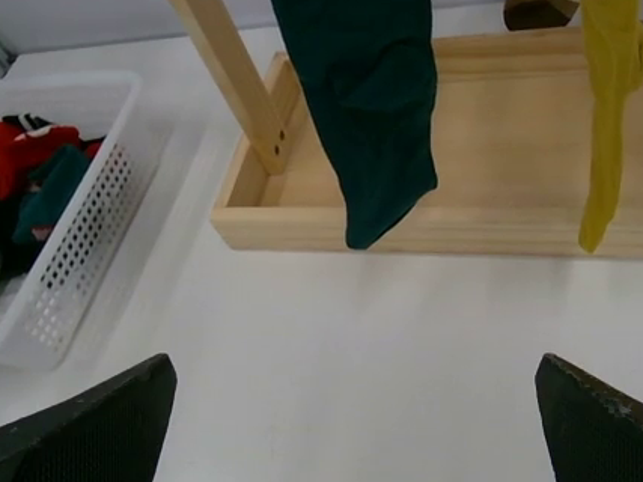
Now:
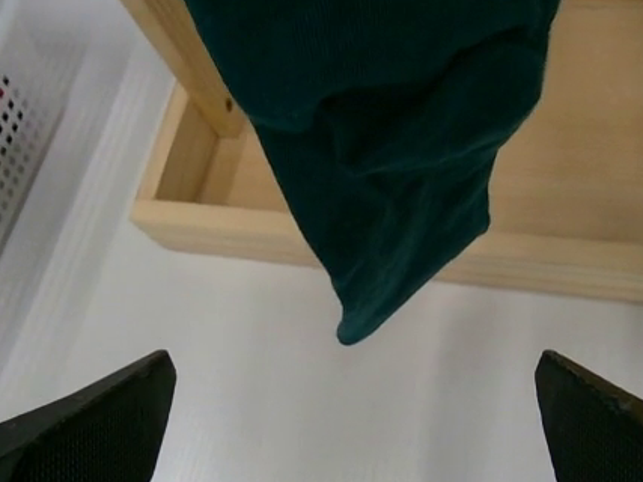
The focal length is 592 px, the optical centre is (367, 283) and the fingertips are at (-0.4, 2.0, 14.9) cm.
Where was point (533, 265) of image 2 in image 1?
[480, 227]
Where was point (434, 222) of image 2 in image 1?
[398, 167]
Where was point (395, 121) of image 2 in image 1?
[360, 82]
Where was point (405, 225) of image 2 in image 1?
[379, 160]
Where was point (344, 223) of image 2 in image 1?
[344, 142]
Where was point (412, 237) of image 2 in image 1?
[385, 172]
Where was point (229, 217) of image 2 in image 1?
[280, 213]
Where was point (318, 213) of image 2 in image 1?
[330, 131]
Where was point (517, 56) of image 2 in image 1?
[411, 53]
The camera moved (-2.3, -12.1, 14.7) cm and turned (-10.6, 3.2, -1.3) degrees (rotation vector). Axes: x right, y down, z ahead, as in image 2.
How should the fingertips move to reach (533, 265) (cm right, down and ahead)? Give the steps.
In image 1: (480, 227)
Lens distortion: small
Corrected for the turn = (480, 227) rotated by (10.6, -3.2, 1.3) degrees = (452, 117)
Shift in y = 117 − 265 = -148 px
Pixels from centre = 117 − 283 = -166 px
Depth = (focal length × move down − pixels from centre × move ahead) ÷ shift = (592 × (-12.1) − (-166) × 14.7) ÷ (-148) = (-7163.2 − (-2440.2)) ÷ (-148) = -4723 ÷ (-148) = 31.9 cm
Right of the camera = (x − centre x) × depth ÷ focal length = (533 − 367) × 31.9 ÷ 592 = 8.9 cm
Down from the camera = (y − centre y) × depth ÷ focal length = (265 − 283) × 31.9 ÷ 592 = -1.0 cm
From the fingertips = (right, down, depth) − fingertips = (8.9, -1.0, 31.9) − (-0.4, 2.0, 14.9) = (9.3, -3.0, 17.0) cm
Between the fingers? no
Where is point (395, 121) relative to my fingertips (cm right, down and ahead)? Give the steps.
In image 1: (360, 82)
Lens distortion: small
Corrected for the turn = (360, 82) rotated by (10.6, -3.2, 1.3) degrees = (331, -51)
Shift in y = -51 − 121 = -172 px
Pixels from centre = -51 − 283 = -334 px
Depth = (focal length × move down − pixels from centre × move ahead) ÷ shift = (592 × (-12.1) − (-334) × 14.7) ÷ (-172) = (-7163.2 − (-4909.8)) ÷ (-172) = -2253.4 ÷ (-172) = 13.1 cm
Right of the camera = (x − centre x) × depth ÷ focal length = (395 − 367) × 13.1 ÷ 592 = 0.6 cm
Down from the camera = (y − centre y) × depth ÷ focal length = (121 − 283) × 13.1 ÷ 592 = -3.6 cm
From the fingertips = (right, down, depth) − fingertips = (0.6, -3.6, 13.1) − (-0.4, 2.0, 14.9) = (1.0, -5.6, -1.8) cm
Between the fingers? no
